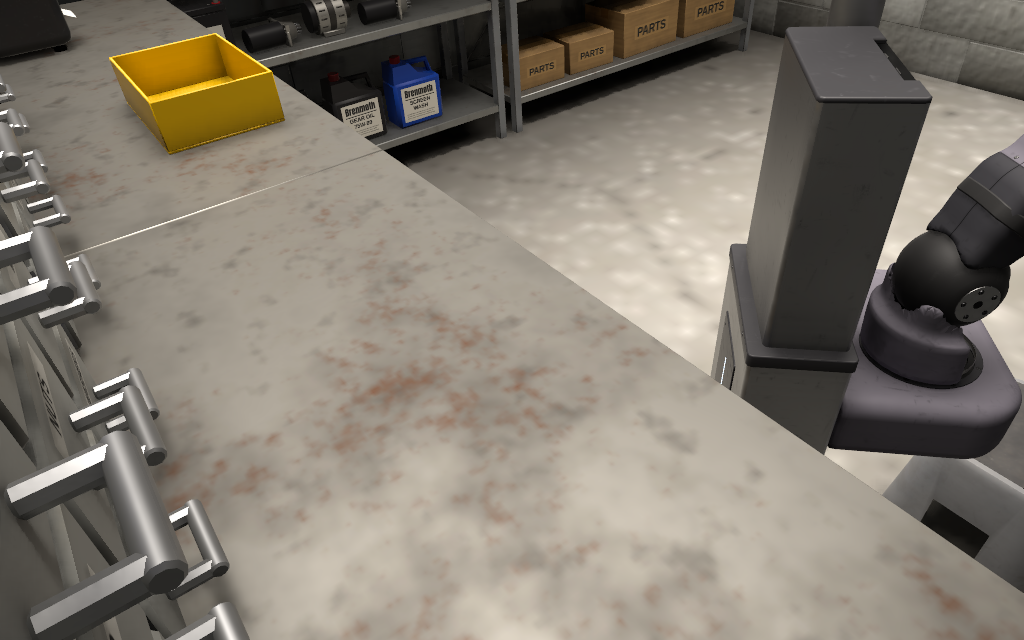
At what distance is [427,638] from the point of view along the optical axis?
0.388 meters

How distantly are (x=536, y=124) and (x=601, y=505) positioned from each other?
2.793 m

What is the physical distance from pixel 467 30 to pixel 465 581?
3086 millimetres

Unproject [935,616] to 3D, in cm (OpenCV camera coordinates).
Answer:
(23.2, 16.2, 38.2)

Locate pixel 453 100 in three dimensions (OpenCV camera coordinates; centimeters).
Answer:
(-24.6, -92.5, 293.9)

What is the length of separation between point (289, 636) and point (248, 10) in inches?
105.08

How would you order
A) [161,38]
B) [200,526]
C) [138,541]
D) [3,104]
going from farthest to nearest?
[161,38] > [3,104] > [200,526] > [138,541]

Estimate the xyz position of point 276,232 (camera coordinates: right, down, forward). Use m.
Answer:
(-0.250, -0.093, 0.741)

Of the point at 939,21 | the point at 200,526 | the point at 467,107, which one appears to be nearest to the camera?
the point at 200,526

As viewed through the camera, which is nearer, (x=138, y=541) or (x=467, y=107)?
(x=138, y=541)

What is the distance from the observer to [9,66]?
4.088 feet

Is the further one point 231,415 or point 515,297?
point 515,297

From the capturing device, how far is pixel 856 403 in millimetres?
764

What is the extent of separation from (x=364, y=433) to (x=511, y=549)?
147mm

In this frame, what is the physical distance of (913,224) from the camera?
89.71 inches

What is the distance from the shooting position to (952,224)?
720 millimetres

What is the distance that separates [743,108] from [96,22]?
250.8 centimetres

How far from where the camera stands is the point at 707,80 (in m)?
3.354

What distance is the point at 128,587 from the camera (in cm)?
16.4

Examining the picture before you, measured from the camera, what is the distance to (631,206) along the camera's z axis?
2470 millimetres

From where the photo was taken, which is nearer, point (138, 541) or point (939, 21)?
point (138, 541)

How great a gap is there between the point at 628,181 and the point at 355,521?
2321 mm

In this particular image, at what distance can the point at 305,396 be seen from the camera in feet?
1.785
